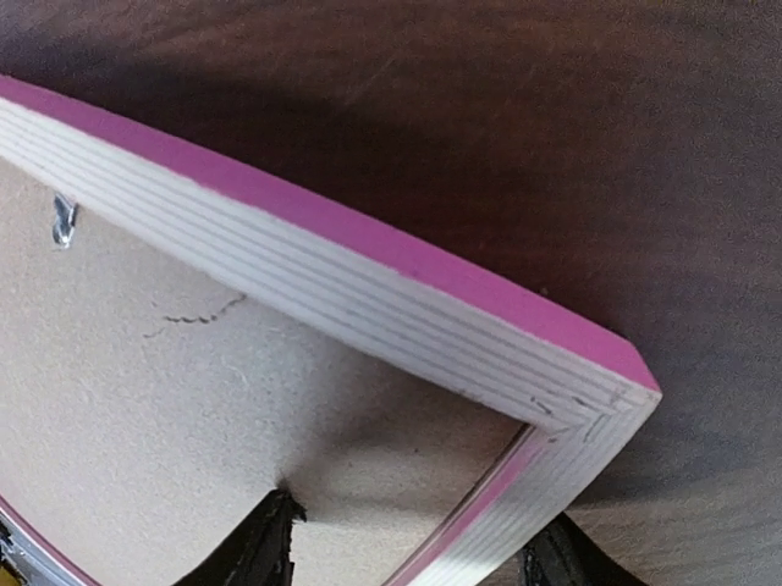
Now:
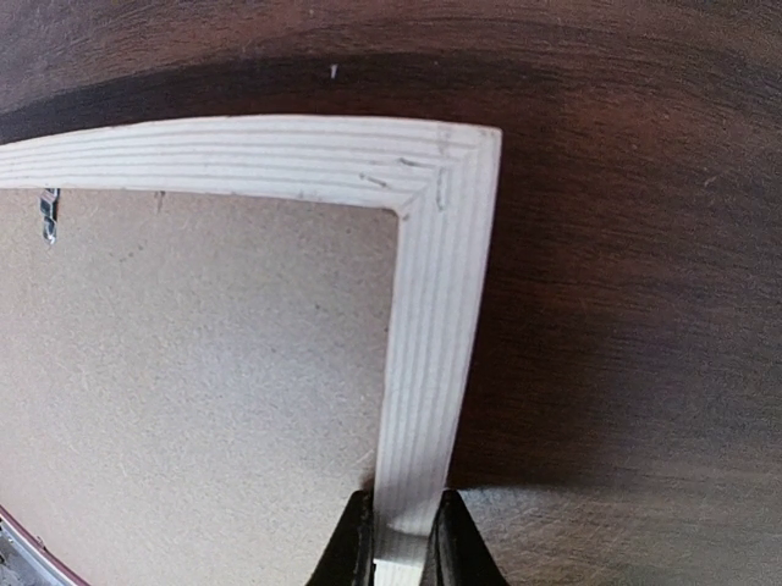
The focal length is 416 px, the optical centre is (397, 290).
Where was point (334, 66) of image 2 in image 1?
moved
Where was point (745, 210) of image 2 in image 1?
out of view
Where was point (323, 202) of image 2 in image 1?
moved
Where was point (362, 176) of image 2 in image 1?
moved
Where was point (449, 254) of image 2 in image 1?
moved
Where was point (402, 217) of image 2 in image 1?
moved
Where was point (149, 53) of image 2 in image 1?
out of view
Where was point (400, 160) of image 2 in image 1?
moved
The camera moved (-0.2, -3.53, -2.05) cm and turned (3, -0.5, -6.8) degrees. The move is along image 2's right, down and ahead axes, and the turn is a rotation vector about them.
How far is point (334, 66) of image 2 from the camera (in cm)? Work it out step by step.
Match in image 1: it moved, so can't triangulate
Depth ≈ 7.7 cm
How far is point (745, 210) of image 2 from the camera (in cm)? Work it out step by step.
Match in image 1: out of view, so can't triangulate
Depth ≈ 6.4 cm
